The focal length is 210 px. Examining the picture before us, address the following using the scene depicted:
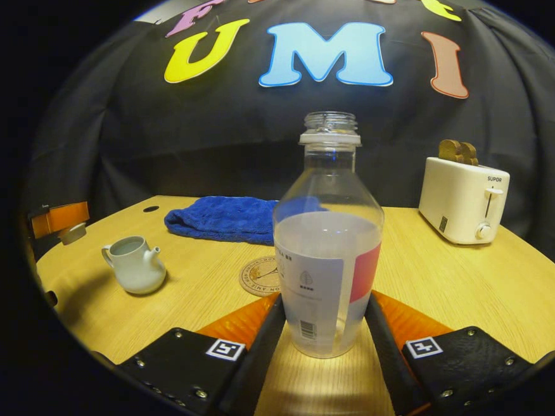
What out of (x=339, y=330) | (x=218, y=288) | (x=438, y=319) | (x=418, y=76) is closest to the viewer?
(x=339, y=330)

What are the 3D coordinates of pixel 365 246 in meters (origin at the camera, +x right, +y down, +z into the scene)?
(0.039, 0.020, 0.084)

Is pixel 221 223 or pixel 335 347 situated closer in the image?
pixel 335 347

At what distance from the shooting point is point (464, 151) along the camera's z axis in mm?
259

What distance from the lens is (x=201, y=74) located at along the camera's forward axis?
50.1cm

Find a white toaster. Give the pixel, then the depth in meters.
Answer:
(464,197), 0.225 meters

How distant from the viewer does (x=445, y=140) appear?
0.296 meters

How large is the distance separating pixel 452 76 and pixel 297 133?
0.522 m

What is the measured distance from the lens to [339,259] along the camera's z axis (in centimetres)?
8.3

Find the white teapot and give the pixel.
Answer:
(133, 264)

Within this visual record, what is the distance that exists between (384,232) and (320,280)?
1.084ft

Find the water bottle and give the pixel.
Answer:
(327, 247)

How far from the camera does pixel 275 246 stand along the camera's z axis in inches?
4.07

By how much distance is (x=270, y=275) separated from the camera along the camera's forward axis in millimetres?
252

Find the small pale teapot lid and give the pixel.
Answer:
(73, 233)

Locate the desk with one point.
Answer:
(487, 292)

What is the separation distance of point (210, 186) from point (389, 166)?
540 mm

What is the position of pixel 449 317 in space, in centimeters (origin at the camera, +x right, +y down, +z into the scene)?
(17.3, 13.8, 12.6)

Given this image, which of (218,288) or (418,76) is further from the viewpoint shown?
(418,76)

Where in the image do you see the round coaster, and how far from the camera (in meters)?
(259, 276), 0.251 meters

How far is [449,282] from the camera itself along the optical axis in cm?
17.9

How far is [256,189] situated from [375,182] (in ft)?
1.097

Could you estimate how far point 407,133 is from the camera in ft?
1.357
